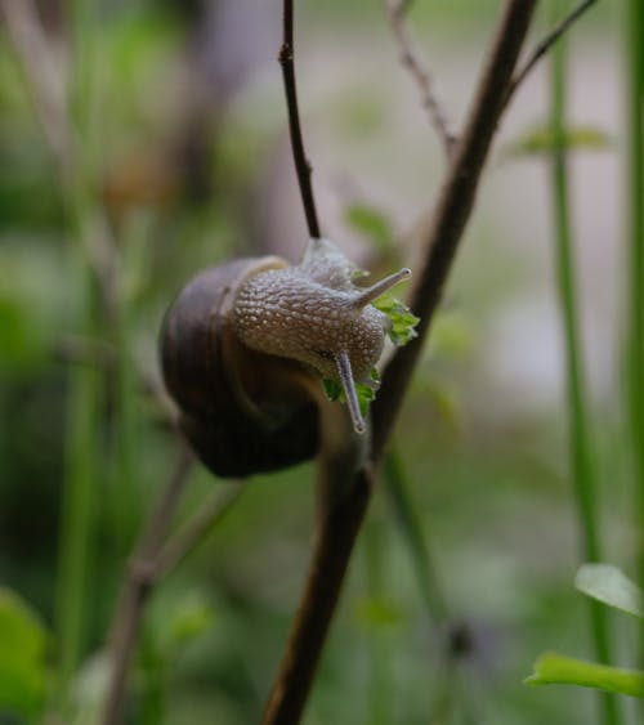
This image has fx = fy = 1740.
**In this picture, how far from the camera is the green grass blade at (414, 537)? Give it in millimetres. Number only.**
274

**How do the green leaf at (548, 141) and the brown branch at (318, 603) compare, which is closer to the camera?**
brown branch

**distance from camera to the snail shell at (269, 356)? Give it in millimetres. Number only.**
254

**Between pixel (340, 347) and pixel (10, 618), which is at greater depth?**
pixel (10, 618)

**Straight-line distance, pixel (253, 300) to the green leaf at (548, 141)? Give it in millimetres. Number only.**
68

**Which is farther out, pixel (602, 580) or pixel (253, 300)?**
pixel (253, 300)

